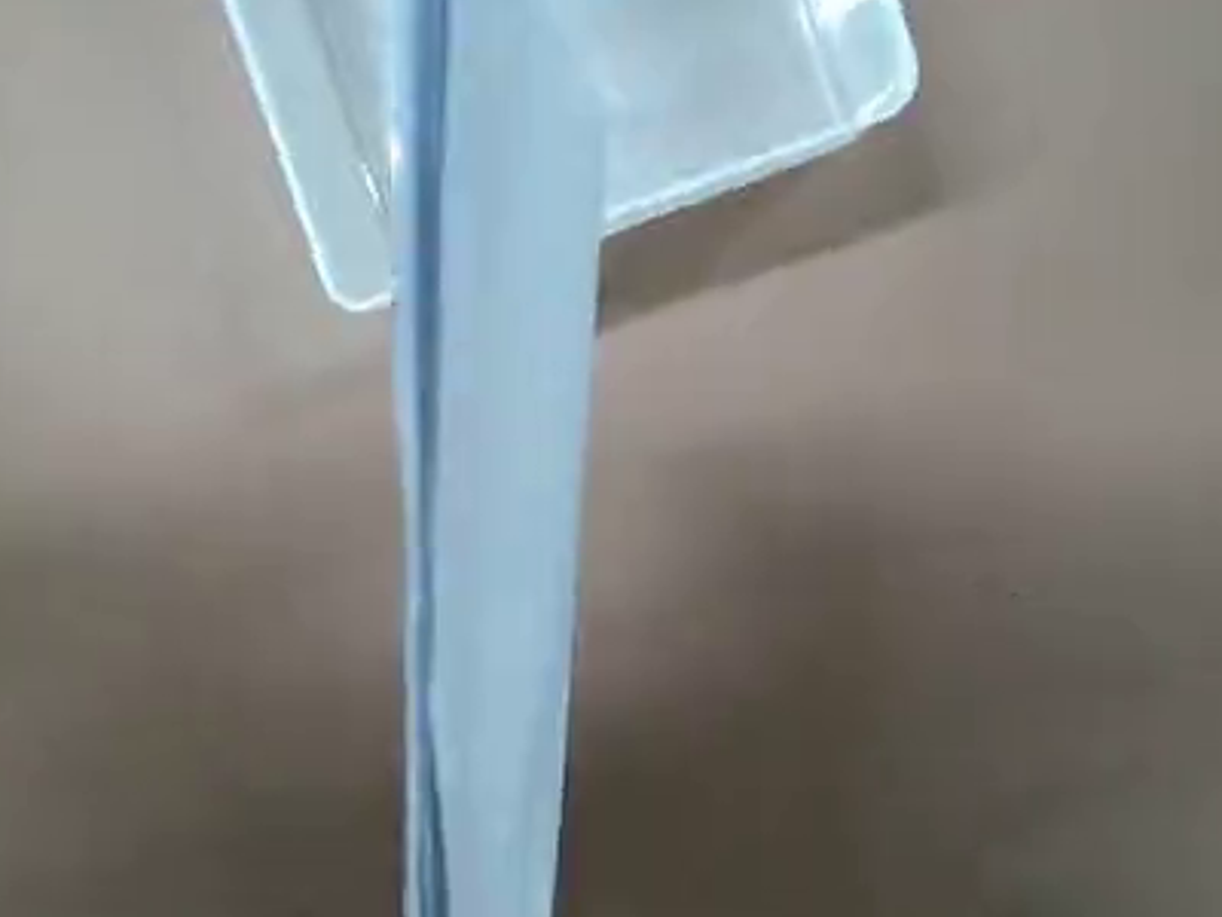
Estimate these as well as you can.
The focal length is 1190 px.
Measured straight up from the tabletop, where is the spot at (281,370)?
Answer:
0.000 m
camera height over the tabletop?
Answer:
0.579 m
